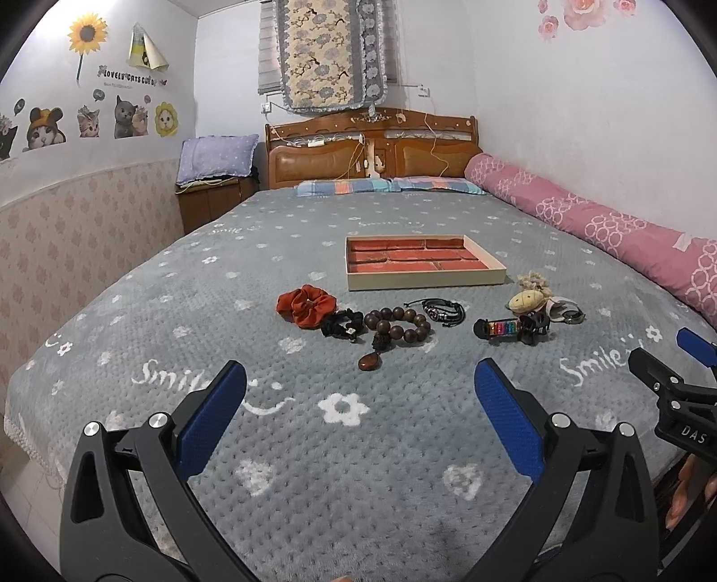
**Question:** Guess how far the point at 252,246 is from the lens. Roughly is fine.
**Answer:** 80 cm.

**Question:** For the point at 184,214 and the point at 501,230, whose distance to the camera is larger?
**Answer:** The point at 184,214.

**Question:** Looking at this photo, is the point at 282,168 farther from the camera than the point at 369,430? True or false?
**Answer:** True.

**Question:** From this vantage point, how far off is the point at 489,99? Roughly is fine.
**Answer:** 167 cm.

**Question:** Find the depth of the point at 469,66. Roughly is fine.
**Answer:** 174 cm.

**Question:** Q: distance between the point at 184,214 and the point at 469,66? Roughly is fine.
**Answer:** 278 cm.

